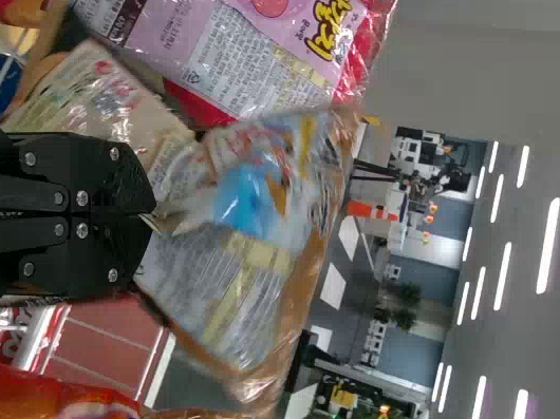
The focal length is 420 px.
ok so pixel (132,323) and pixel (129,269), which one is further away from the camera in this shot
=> pixel (132,323)
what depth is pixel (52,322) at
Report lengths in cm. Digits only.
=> 30.7
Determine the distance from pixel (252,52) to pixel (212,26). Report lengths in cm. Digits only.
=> 2.9
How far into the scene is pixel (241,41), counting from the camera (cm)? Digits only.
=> 26.9
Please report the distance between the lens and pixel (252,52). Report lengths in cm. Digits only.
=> 27.3
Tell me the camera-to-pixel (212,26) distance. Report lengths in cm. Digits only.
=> 26.1
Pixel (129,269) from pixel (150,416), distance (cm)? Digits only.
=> 12.6
